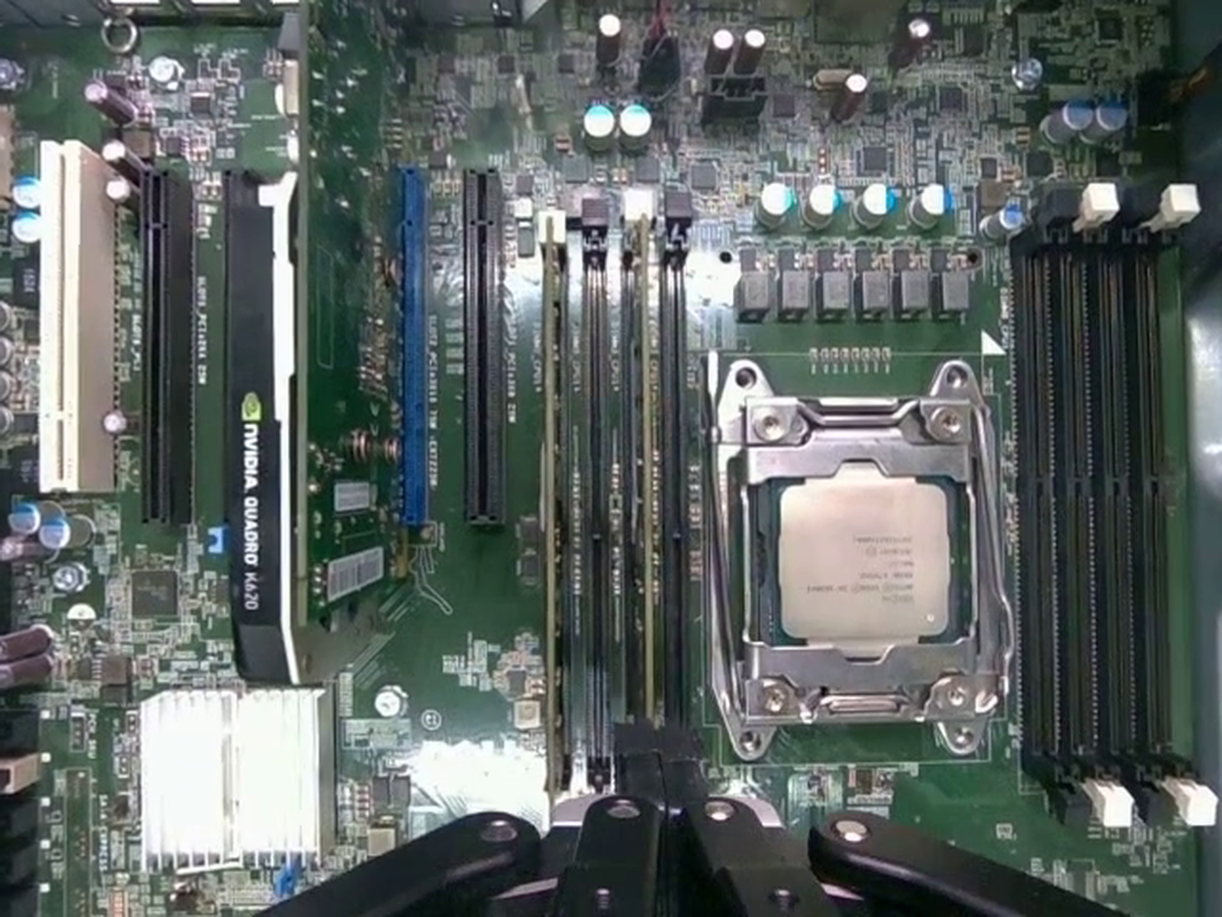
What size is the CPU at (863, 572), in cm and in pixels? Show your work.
Actual span: about 4.6 cm
Opposite edges: (863, 467), (863, 650)
Span in the image = 650 - 467 = 183 px
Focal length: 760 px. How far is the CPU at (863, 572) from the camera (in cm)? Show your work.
Depth = focal length * actual span / span in the image = 760 * 4.6 / 183 = 19.1 cm
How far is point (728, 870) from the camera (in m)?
0.093
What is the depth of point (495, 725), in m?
0.196
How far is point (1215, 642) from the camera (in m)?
0.193
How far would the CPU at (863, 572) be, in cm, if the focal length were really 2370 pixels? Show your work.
Depth = focal length * actual span / span in the image = 2370 * 4.6 / 183 = 59.6 cm
